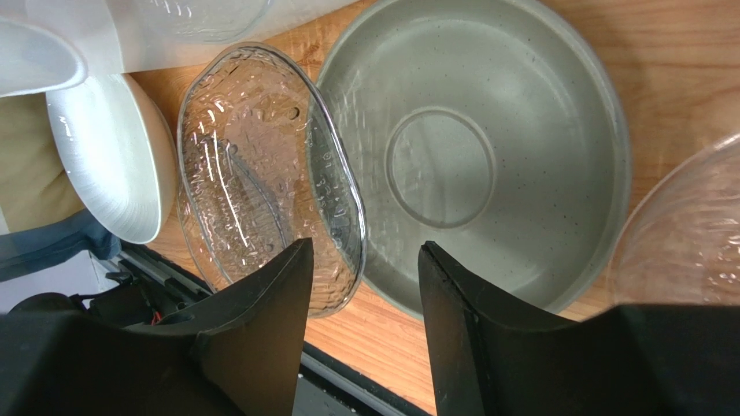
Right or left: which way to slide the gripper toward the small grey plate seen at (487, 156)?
Going by the photo, right.

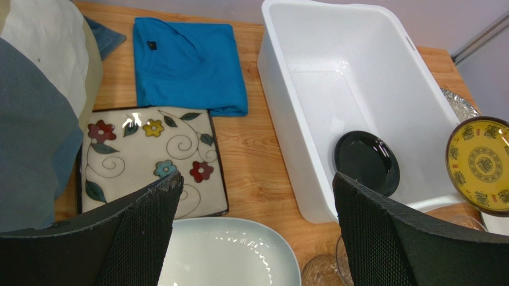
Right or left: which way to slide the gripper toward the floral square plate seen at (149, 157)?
Going by the photo, left.

